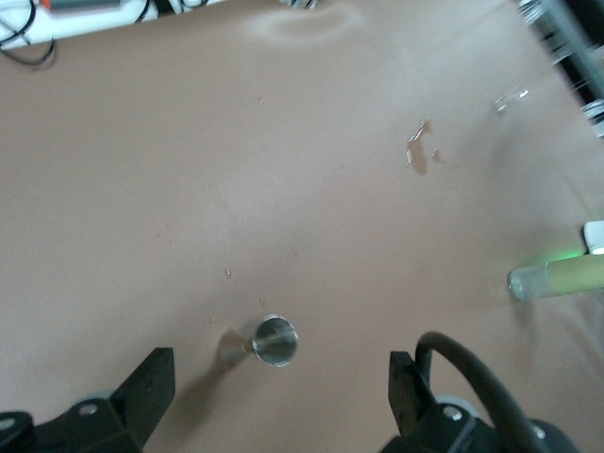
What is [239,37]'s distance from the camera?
2.037 ft

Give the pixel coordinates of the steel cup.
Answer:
[275,340]

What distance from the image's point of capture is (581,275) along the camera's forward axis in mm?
706

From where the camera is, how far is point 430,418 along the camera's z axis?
0.103 m

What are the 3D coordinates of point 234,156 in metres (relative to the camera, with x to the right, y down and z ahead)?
(-0.104, -0.110, 0.542)

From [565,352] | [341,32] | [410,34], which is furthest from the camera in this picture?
[410,34]

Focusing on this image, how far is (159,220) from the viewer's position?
45.5cm

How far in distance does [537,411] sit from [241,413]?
2.095 feet

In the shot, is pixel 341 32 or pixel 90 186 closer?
pixel 90 186

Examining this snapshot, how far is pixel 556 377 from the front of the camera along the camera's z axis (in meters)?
0.804

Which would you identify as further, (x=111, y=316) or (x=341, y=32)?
(x=341, y=32)

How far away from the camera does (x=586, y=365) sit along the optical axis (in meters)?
0.885

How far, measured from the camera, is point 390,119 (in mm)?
776

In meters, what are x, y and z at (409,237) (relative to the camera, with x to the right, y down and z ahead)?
(0.197, 0.013, 0.693)

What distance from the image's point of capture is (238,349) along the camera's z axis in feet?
1.498

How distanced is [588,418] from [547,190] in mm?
617

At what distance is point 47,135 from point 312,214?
0.362m

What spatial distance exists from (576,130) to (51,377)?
174.1cm
